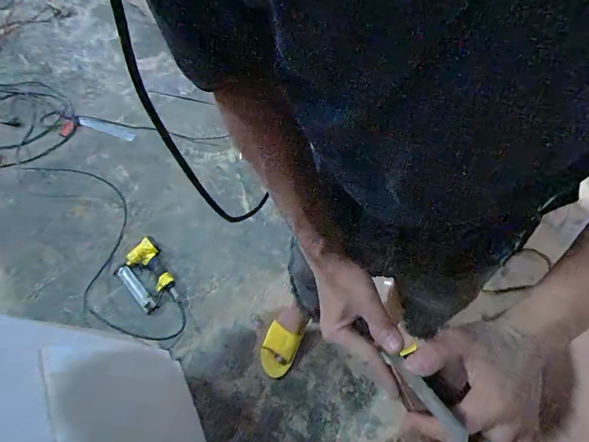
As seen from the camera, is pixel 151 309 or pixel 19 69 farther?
pixel 19 69

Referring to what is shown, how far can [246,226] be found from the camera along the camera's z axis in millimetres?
1374

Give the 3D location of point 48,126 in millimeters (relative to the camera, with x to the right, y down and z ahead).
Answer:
(-1116, -428, 1599)

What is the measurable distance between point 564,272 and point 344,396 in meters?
0.954

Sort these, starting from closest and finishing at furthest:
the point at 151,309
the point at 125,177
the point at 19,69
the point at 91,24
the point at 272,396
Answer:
the point at 272,396
the point at 151,309
the point at 125,177
the point at 19,69
the point at 91,24

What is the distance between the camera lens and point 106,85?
5.881 ft

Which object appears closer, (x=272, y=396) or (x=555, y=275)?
(x=555, y=275)

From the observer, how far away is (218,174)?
154.8 cm

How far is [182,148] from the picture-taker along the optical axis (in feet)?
5.184

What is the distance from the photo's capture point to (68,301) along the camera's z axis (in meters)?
1.199

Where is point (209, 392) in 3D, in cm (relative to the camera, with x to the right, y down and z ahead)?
(-26.6, 53.5, 110.5)

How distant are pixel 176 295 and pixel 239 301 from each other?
22.1 centimetres

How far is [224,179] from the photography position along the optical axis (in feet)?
5.073

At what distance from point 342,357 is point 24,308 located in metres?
1.059

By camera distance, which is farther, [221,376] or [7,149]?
[7,149]

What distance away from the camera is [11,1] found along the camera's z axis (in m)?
1.863

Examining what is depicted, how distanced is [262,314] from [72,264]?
2.371ft

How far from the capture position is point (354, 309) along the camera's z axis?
0.369 metres

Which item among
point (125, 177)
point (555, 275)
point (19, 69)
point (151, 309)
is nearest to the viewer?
point (555, 275)

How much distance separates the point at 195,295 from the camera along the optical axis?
1.249m

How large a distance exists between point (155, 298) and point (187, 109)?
95.0 cm

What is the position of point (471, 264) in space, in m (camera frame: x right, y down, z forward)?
(0.165, 0.040, 0.330)

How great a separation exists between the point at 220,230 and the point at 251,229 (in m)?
0.118
